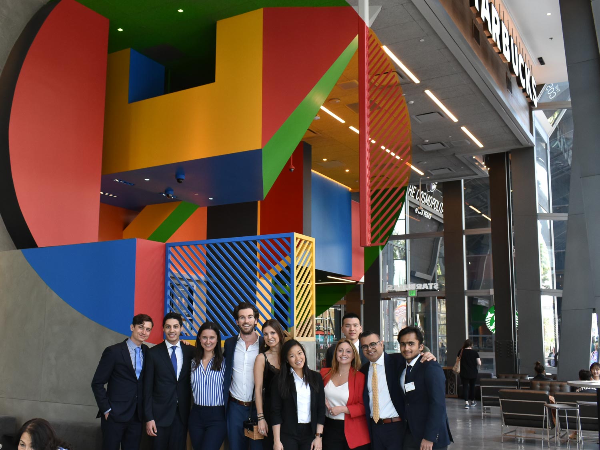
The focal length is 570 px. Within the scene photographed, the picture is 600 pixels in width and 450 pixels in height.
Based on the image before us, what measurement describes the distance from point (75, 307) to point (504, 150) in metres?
11.4

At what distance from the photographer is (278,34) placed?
838cm

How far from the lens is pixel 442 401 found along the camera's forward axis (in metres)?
3.70

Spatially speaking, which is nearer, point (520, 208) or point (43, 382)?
point (43, 382)

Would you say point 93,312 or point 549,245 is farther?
point 549,245

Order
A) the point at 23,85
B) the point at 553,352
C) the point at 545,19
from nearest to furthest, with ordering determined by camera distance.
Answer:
1. the point at 23,85
2. the point at 545,19
3. the point at 553,352

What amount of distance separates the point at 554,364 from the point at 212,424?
12.2 m

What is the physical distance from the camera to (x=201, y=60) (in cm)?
1051

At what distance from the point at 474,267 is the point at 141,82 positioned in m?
11.5

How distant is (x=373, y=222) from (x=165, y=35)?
26.3 feet

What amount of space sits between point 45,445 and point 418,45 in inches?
331

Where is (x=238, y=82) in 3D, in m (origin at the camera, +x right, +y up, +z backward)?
(-0.91, 2.12, -8.48)

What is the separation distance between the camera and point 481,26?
10.3m

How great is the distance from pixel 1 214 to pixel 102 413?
391 centimetres

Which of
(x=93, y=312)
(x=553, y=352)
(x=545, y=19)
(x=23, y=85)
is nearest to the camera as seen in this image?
(x=93, y=312)

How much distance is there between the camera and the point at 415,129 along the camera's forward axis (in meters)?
13.0

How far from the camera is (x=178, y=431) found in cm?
445

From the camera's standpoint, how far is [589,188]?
686 cm

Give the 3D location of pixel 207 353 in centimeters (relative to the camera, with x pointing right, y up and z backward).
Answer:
(-72, -100, -442)

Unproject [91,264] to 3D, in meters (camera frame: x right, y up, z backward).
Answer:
(-2.38, -0.45, -6.51)

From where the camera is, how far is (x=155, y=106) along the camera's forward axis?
926 centimetres

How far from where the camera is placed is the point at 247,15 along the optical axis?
8.62 meters

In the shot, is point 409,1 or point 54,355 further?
point 409,1
